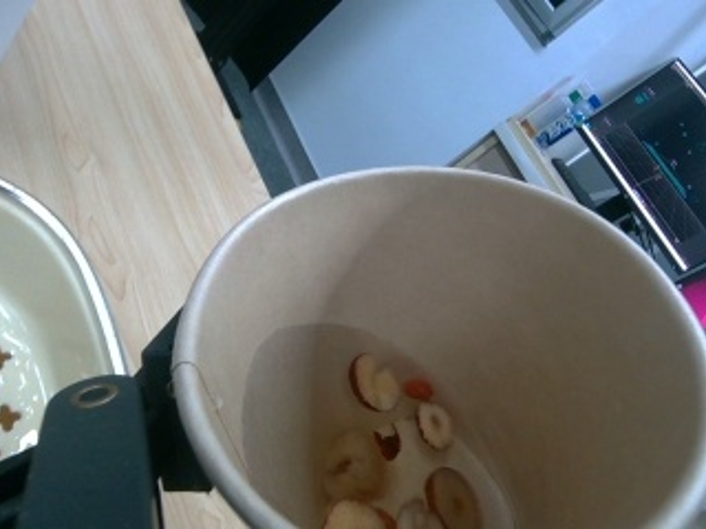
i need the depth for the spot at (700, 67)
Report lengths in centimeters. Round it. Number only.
168
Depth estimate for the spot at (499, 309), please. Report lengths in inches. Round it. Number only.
4
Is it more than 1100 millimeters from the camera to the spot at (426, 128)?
Yes
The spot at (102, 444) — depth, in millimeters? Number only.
57
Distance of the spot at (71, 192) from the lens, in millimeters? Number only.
321
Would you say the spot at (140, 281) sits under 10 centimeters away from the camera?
No
